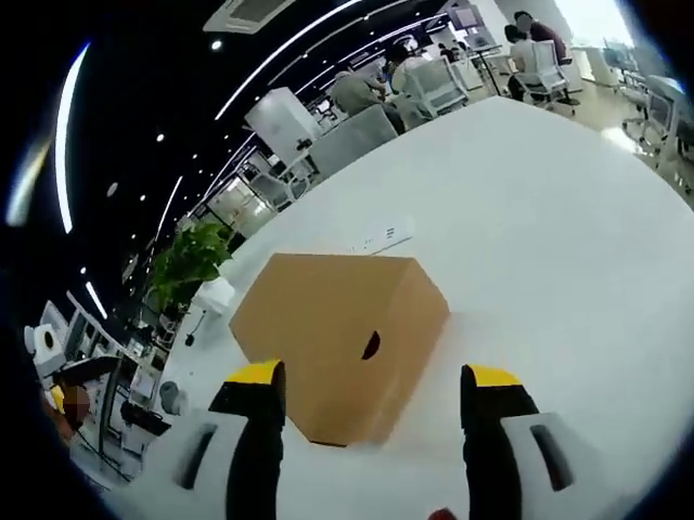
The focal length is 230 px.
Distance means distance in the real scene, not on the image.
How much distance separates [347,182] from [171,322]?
5.392m

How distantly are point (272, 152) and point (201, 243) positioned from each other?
5.117 meters

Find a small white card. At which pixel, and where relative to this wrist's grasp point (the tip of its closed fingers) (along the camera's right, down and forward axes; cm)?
[385, 232], offset (3.0, -11.1, 26.5)

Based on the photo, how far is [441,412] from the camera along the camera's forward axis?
0.160 meters

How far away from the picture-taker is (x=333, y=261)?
24.9cm

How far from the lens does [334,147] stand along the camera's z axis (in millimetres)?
1030

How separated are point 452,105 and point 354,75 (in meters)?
1.093

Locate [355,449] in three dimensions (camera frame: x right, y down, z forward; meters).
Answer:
(-0.007, 0.188, 0.176)

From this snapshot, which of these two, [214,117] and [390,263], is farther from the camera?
[214,117]

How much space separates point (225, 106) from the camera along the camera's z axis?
2.875m

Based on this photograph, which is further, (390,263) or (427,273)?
(427,273)

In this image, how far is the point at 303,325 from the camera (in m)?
0.204

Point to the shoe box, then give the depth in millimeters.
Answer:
[330, 336], 174 millimeters

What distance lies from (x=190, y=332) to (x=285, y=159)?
15.741ft

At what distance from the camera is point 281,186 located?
2302 mm

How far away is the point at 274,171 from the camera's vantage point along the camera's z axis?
15.943 ft

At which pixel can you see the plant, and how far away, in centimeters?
(190, 254), 56.6 centimeters

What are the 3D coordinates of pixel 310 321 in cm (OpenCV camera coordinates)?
(-4.7, 5.2, 20.1)

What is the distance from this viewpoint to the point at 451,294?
236 millimetres
